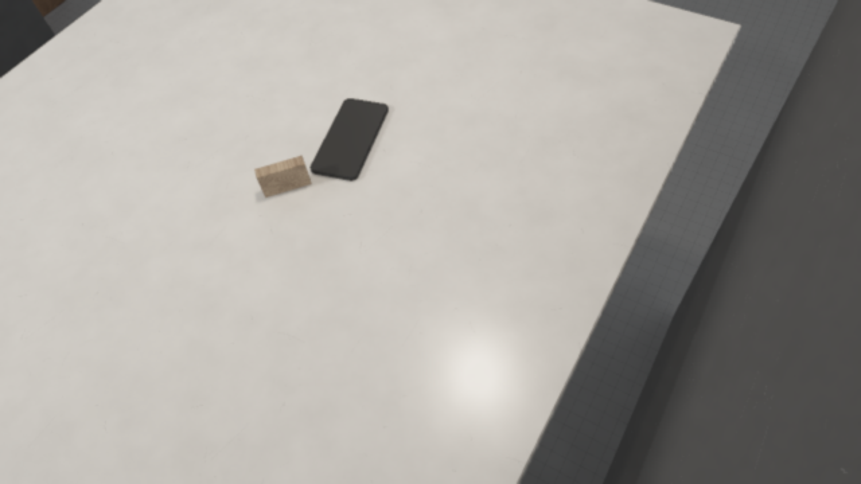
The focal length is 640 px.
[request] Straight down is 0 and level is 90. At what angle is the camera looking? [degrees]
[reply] 34
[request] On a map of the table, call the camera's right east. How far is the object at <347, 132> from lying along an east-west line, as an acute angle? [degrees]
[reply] 73
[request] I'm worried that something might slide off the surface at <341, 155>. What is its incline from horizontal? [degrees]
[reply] 0
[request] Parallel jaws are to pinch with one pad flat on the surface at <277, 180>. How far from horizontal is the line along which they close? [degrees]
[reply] 0
